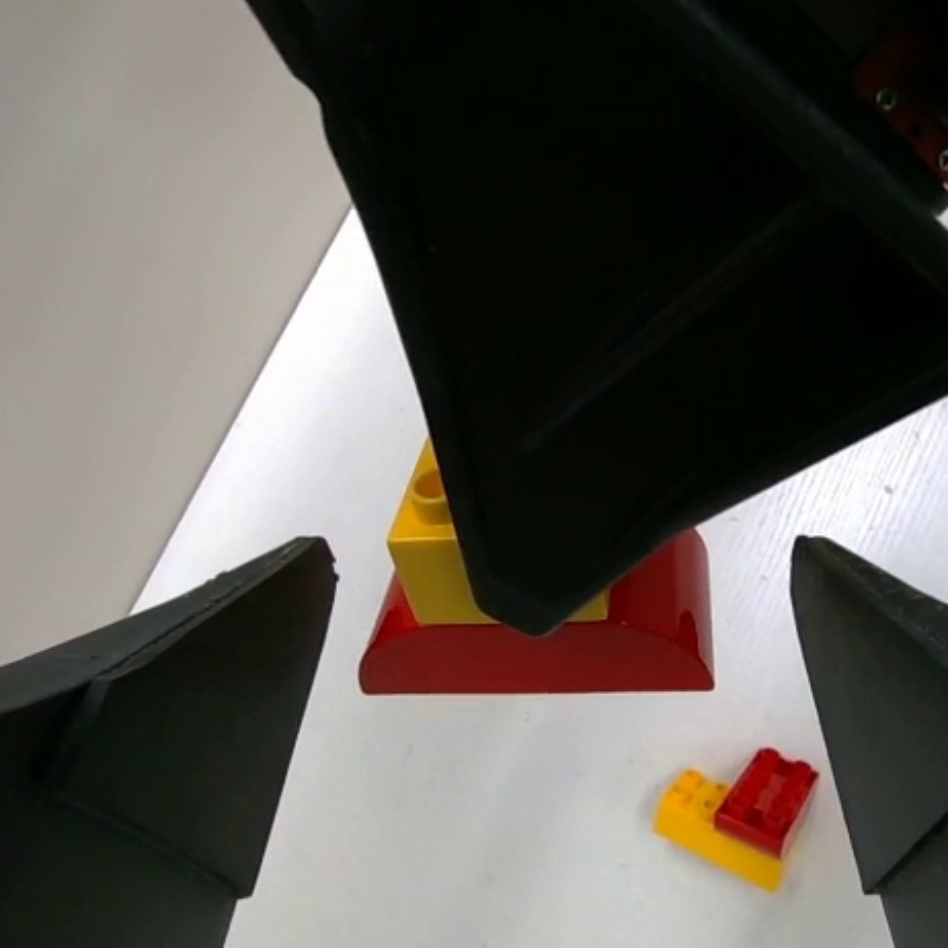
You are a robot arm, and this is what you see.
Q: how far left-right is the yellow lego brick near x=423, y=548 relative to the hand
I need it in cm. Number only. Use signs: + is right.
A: -1.8
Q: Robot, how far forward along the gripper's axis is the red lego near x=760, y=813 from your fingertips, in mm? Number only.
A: 23
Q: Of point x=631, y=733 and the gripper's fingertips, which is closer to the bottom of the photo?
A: Point x=631, y=733.
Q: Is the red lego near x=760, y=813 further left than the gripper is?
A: No.
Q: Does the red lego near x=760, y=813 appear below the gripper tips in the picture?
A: Yes.
